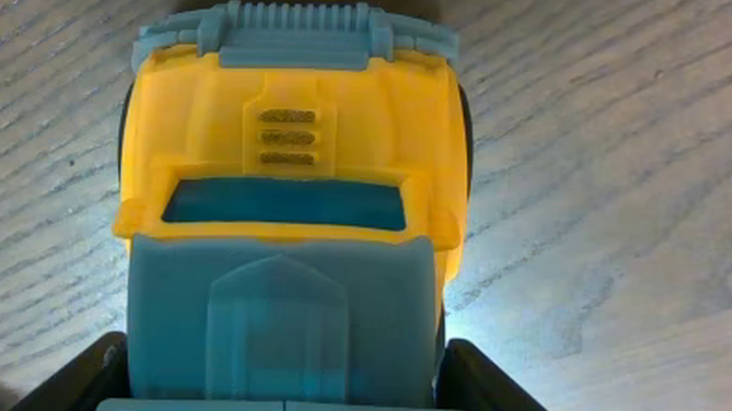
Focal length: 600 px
How far away from the viewer does point <208, 360> sit? Reply in plain English.
7.5 centimetres from the camera.
How far away from the viewer does point <673, 78> sit? Reply in plain English.
13.1 centimetres from the camera.
How far away from the viewer does point <108, 19> sit? Reply in plain English.
11.6 centimetres from the camera.
How far away from the viewer does point <139, 223> sit? Reply in plain English.
7.8 centimetres from the camera.
How far away from the viewer does point <315, 87> sit? Reply in plain English.
8.5 centimetres from the camera.
How far away from the viewer does point <393, 306> sit? Reply in plain English.
7.7 centimetres from the camera.
